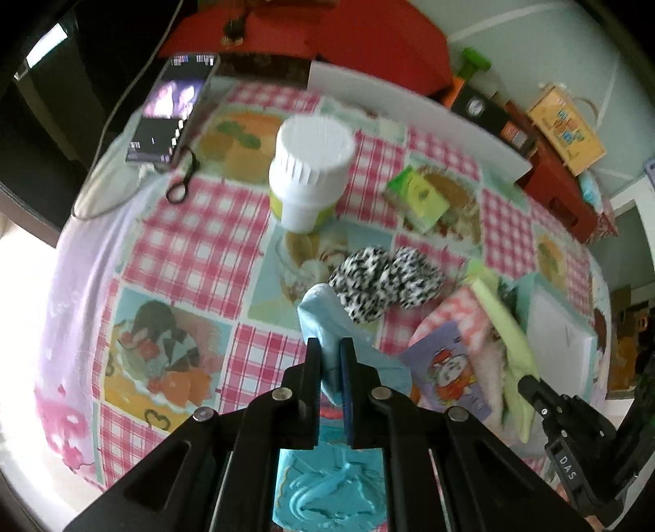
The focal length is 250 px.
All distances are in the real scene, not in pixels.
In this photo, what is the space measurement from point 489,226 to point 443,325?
183 mm

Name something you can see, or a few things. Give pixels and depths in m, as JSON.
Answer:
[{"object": "pale blue pleated face mask", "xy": [328, 327], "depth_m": 0.129}]

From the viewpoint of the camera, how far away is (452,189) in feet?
0.898

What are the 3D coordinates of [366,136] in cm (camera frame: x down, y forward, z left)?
(-17.6, 26.6, -4.8)

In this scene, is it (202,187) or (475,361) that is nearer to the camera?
(475,361)

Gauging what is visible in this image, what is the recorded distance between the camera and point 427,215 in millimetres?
231

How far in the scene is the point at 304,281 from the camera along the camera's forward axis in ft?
0.714

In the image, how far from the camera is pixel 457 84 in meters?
0.241

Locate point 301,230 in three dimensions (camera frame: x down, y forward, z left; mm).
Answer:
(-44, 213, 22)

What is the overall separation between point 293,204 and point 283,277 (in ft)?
0.228

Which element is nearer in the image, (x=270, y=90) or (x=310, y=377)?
(x=310, y=377)

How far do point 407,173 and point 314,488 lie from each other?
0.278 meters

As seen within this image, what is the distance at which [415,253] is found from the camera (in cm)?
19.7

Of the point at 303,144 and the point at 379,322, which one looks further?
the point at 379,322

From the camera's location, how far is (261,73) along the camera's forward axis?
375 millimetres

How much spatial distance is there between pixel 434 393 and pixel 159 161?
340 millimetres

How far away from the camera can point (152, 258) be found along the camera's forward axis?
0.189 m

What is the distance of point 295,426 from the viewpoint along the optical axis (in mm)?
64
